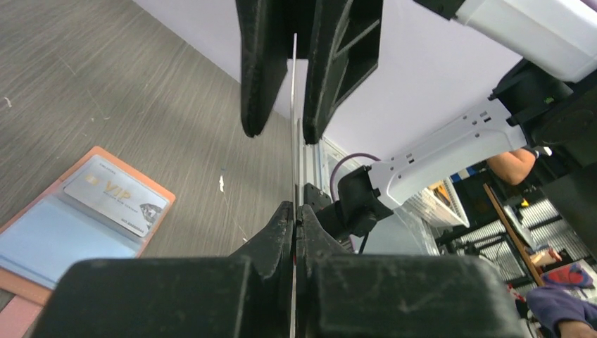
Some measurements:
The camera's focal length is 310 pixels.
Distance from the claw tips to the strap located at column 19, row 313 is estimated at 0.238 m.
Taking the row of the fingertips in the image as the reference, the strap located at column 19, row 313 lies below it.
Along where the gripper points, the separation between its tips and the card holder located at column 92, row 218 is 0.069 m.
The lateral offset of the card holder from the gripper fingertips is 0.196 m to the left.
